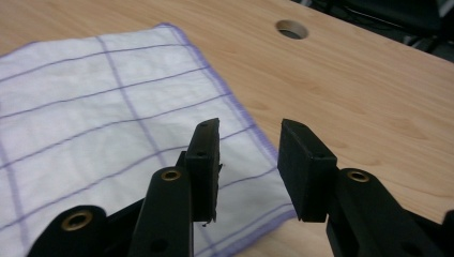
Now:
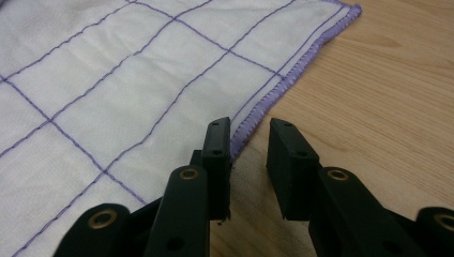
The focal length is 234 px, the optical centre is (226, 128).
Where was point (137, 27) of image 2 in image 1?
[84, 94]
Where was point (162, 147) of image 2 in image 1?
[99, 187]
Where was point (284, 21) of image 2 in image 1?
[193, 92]
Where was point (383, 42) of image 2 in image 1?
[259, 106]
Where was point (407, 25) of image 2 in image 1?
[275, 94]
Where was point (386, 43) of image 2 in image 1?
[260, 107]
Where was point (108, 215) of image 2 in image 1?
on the gripper
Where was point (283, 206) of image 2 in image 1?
on the gripper
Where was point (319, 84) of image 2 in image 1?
hidden
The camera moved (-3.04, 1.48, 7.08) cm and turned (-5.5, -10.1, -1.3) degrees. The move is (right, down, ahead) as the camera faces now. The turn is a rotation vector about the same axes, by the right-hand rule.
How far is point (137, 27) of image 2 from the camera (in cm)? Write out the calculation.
Same point in image 1: (84, 94)
Lens distortion: small
Corrected for the turn = (84, 94) rotated by (5.5, 10.1, 1.3) degrees = (134, 72)
Parallax in y = 72 − 27 = 45 px
Pixels from centre = 72 − 128 = -56 px
Depth = (focal length × move down − pixels from centre × move ahead) / parallax = (234 × 1.48 − (-56) × 7.08) / 45 = (346.32 − (-396.48)) / 45 = 742.8 / 45 = 16.5 cm
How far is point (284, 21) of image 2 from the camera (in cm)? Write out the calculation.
Same point in image 1: (193, 92)
Lens distortion: small
Corrected for the turn = (193, 92) rotated by (5.5, 10.1, 1.3) degrees = (235, 69)
Parallax in x = 235 − 284 = -49 px
Pixels from centre = 235 − 226 = 9 px
Depth = (focal length × move right − pixels from centre × move ahead) / parallax = (234 × (-3.04) − 9 × 7.08) / (-49) = (-711.36 − 63.72) / (-49) = -775.08 / (-49) = 15.8 cm
